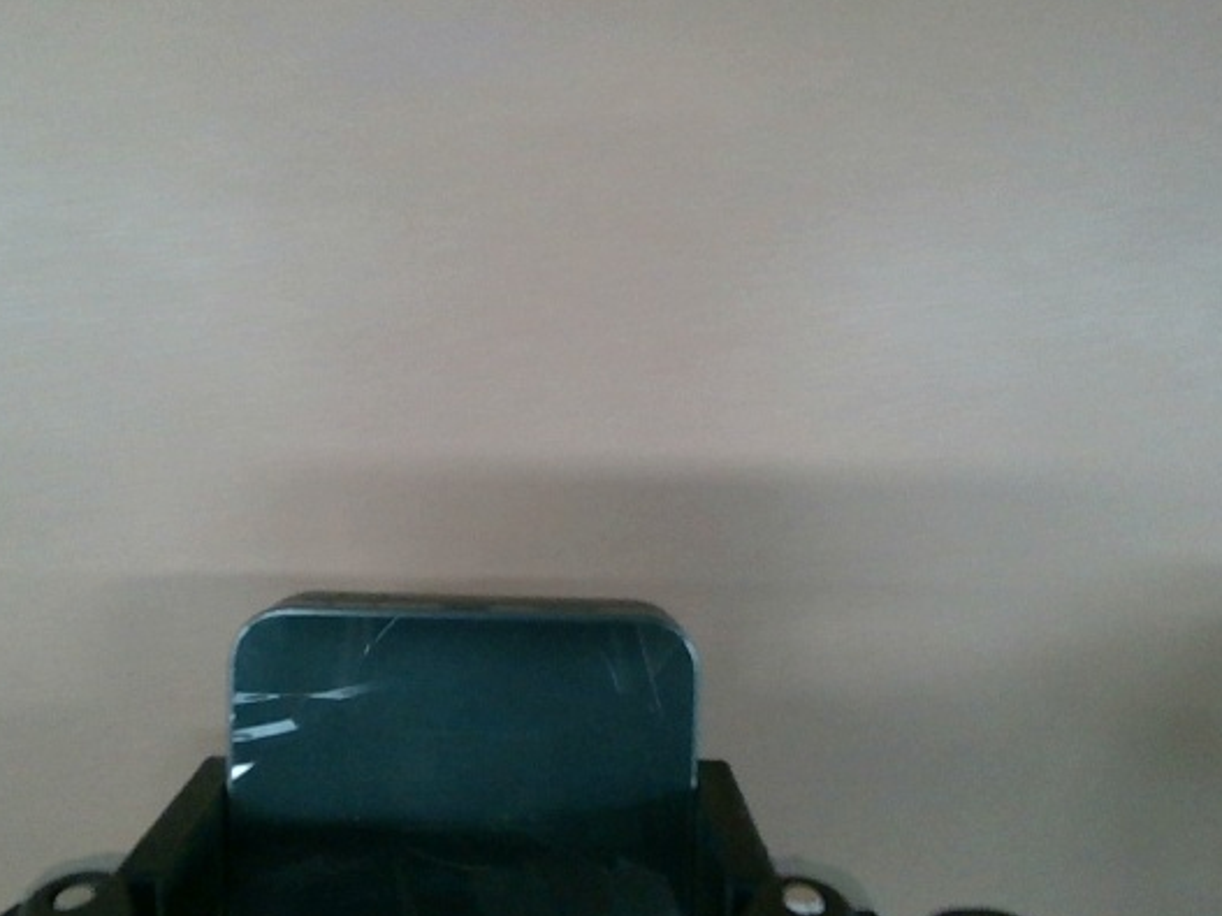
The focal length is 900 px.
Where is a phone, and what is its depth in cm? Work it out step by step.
Pixel: (462, 773)
Edges: (230, 808), (689, 808)
Size in the image = 689 − 230 = 459 px
Actual size ≈ 7.1 cm
Depth = focal length × actual size ÷ size in the image = 900 × 7.1 ÷ 459 = 13.9 cm
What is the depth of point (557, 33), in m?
0.204
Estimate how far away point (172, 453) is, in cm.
20.2
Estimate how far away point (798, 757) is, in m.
0.224
